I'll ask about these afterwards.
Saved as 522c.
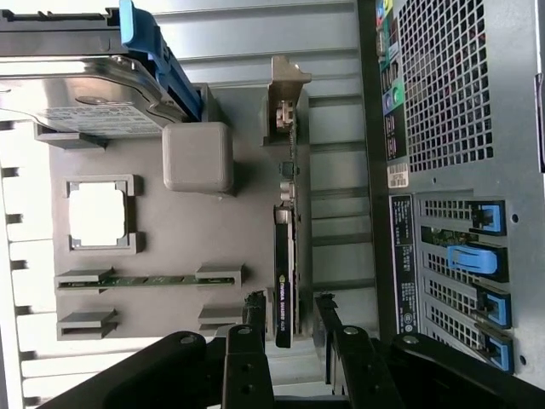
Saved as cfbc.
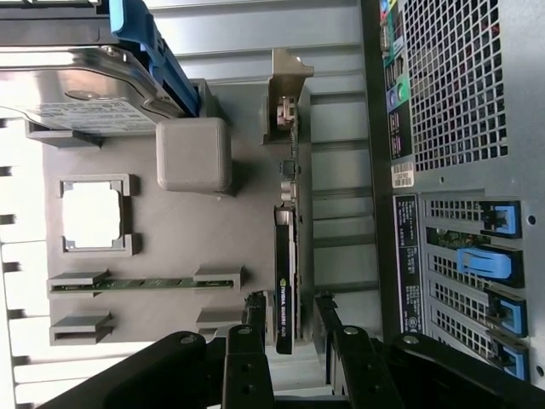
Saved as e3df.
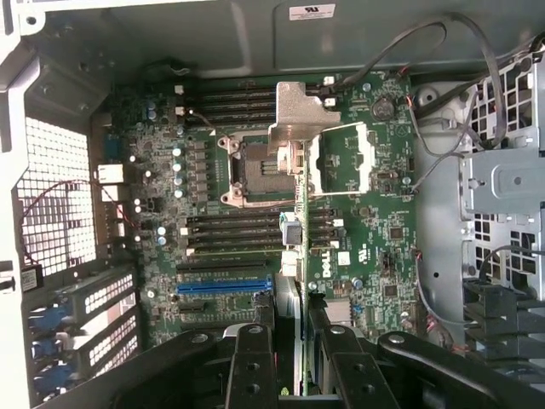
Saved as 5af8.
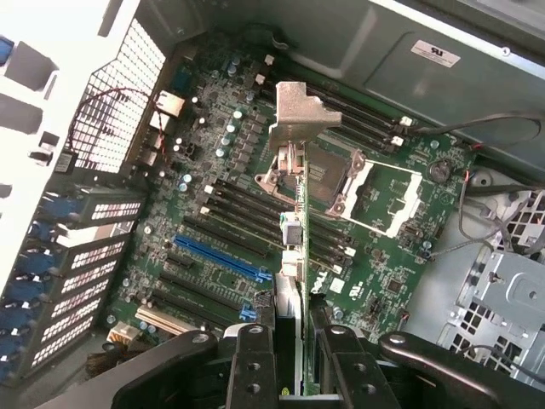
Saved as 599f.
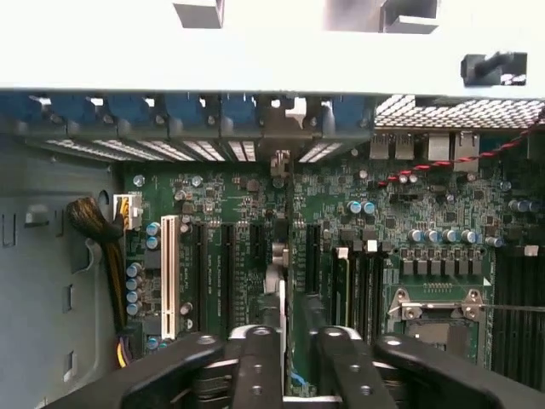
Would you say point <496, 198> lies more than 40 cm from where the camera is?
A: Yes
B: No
B
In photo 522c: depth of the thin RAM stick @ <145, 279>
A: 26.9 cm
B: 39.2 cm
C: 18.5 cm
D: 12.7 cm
A
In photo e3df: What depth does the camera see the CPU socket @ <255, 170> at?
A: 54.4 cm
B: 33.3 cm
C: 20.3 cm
B
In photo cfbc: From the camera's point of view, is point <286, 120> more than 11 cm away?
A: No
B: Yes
B
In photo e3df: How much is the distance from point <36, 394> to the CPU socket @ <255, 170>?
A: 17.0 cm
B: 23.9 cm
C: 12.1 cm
B
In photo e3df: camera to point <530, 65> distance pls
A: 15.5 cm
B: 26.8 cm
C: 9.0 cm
B
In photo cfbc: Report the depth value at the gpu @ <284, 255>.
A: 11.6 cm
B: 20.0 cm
B
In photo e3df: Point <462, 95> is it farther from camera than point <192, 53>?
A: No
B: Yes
B
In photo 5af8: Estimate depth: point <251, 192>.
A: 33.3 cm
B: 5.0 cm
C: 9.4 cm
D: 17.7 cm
A
